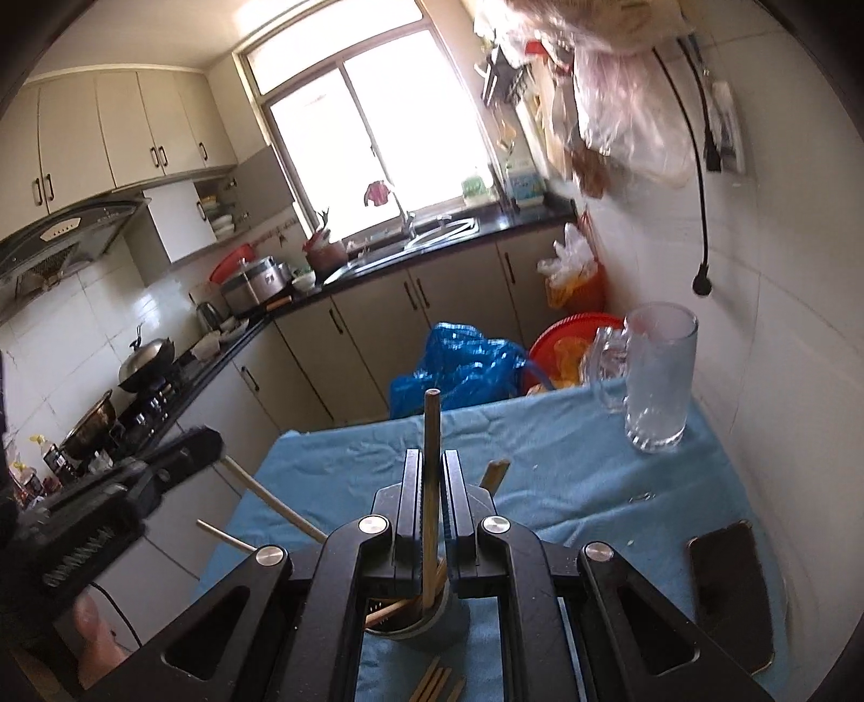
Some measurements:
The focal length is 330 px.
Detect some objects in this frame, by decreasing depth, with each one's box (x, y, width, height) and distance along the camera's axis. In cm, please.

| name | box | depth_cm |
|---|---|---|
| stainless steel sink | [405, 218, 73, 32] | 143.1 |
| silver rice cooker | [220, 256, 70, 61] | 139.1 |
| clear plastic bag | [537, 223, 60, 66] | 92.5 |
| blue plastic bag | [390, 323, 136, 95] | 68.5 |
| black power cord | [652, 49, 61, 248] | 37.0 |

